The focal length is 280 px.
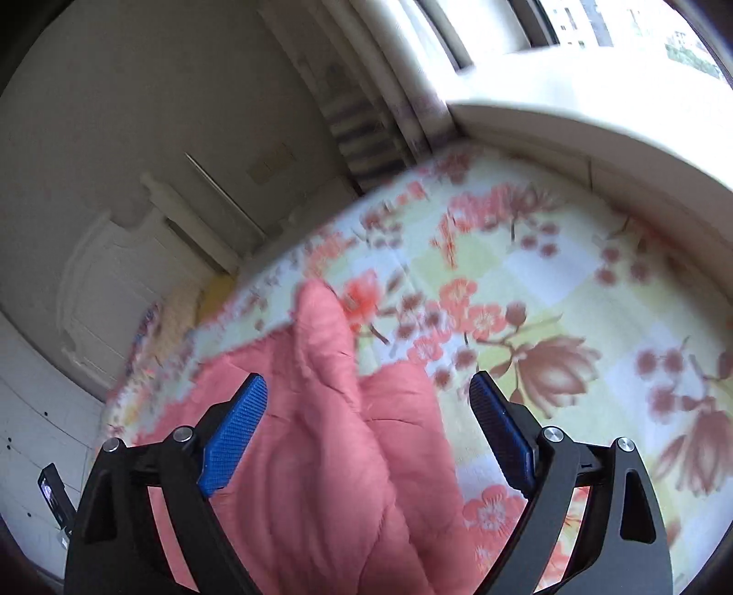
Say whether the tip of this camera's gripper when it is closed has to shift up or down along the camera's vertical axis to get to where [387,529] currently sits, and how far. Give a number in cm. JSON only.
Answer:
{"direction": "down", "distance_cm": 7.8}

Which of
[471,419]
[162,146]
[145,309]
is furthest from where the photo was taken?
[145,309]

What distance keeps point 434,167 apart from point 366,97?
1.270 feet

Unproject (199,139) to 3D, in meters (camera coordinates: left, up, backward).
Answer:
(0.607, 0.588, -0.753)

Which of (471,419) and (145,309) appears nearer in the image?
(471,419)

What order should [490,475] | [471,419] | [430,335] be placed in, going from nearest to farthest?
[490,475] < [471,419] < [430,335]

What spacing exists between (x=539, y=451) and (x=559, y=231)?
0.182 meters

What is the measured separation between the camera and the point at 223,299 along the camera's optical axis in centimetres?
90.9

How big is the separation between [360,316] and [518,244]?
0.478 feet

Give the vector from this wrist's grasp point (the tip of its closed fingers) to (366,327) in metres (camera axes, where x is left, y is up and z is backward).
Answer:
(0.002, 0.016, -0.103)

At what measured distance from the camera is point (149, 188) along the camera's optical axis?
2.507 feet

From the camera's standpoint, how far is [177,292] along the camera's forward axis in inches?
39.89

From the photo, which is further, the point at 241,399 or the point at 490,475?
the point at 490,475

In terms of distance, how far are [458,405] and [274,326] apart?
0.226 meters

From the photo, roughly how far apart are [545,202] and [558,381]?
16.1cm

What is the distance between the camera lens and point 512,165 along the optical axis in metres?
0.254

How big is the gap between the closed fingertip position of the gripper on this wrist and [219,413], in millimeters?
71

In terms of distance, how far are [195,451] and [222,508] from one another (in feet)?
0.561

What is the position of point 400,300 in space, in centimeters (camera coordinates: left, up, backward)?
(-2.6, 0.2, -22.9)

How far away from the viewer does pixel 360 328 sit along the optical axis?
0.771ft

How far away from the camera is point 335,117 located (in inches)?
24.21

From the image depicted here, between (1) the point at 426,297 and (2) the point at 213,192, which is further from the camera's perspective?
(2) the point at 213,192

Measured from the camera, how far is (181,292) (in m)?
1.006

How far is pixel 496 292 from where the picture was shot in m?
0.183

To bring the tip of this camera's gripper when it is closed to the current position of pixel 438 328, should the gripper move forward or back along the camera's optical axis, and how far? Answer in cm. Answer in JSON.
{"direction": "forward", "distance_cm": 6.4}

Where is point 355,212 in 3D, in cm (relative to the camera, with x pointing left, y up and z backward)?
(1.8, 12.4, -37.0)

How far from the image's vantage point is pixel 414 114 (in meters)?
0.324
